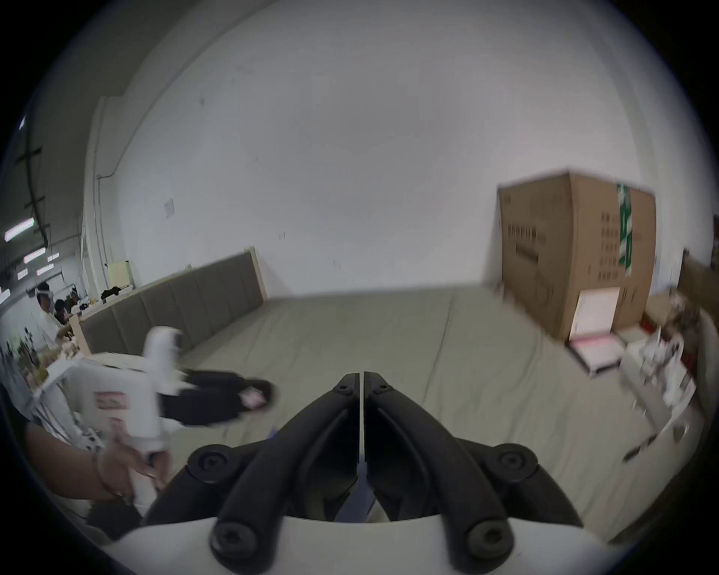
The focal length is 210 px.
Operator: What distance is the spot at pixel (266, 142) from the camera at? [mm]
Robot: 1059
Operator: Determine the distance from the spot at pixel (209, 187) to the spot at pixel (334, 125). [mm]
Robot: 1089
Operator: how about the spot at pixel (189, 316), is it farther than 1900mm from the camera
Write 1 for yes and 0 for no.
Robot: 0
